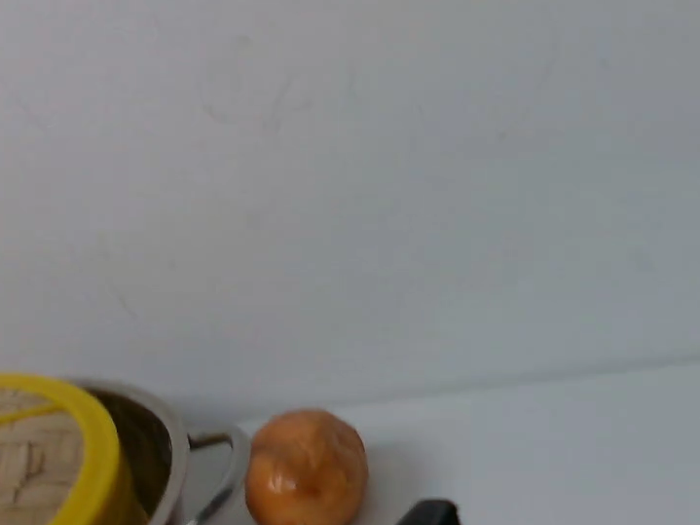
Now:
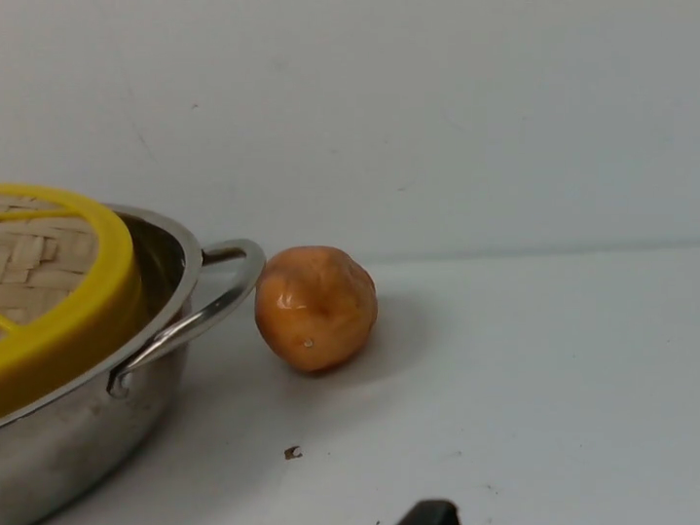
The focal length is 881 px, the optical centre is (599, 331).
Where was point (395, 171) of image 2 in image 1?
[379, 314]
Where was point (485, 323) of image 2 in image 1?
[478, 473]
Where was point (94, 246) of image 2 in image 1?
[80, 448]
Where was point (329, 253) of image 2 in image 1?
[316, 424]
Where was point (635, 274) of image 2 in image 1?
[626, 403]
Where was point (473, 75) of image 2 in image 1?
[451, 220]
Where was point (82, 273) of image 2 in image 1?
[69, 483]
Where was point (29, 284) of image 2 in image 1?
[17, 506]
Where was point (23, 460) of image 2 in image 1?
out of view
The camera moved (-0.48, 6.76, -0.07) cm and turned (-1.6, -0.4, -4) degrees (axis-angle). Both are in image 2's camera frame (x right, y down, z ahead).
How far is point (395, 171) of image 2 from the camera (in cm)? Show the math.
Match in image 1: (379, 314)
Lens distortion: small
Corrected for the turn = (379, 314) rotated by (1.6, 0.4, 4) degrees = (388, 274)
Shift in y = 274 − 171 = 103 px
Pixels from centre = 274 − 331 = -57 px
Depth = (focal length × move down − pixels from centre × move ahead) / shift = (881 × 6.76 − (-57) × (-0.07)) / 103 = (5955.56 − 3.99) / 103 = 5951.57 / 103 = 57.8 cm
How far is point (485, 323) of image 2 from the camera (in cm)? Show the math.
Match in image 1: (478, 473)
Lens distortion: small
Corrected for the turn = (478, 473) rotated by (1.6, 0.4, 4) degrees = (476, 439)
Shift in y = 439 − 323 = 116 px
Pixels from centre = 439 − 331 = 108 px
Depth = (focal length × move down − pixels from centre × move ahead) / shift = (881 × 6.76 − 108 × (-0.07)) / 116 = (5955.56 − (-7.56)) / 116 = 5963.12 / 116 = 51.4 cm
